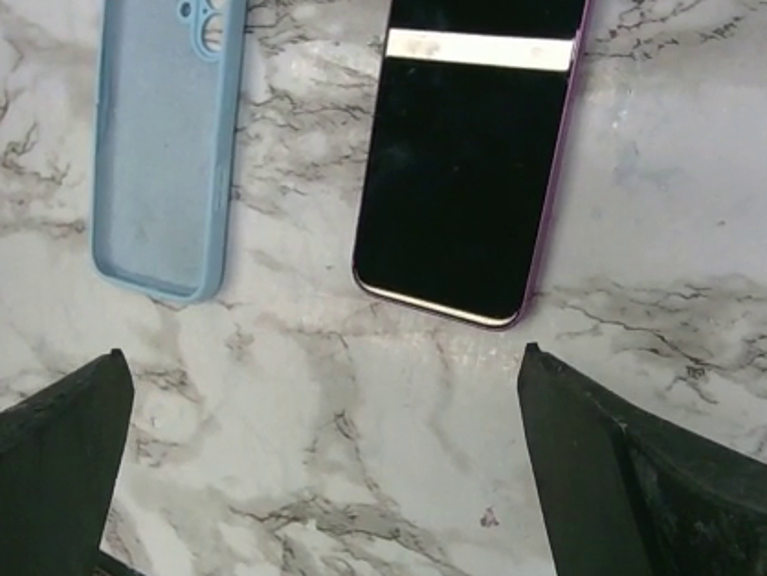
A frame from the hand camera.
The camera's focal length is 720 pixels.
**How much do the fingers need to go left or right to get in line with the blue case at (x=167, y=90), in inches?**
I'd say 3.0 in left.

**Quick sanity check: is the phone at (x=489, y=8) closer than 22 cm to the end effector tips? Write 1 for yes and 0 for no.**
1

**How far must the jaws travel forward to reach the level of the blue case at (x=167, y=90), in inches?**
7.4 in along the approach axis.

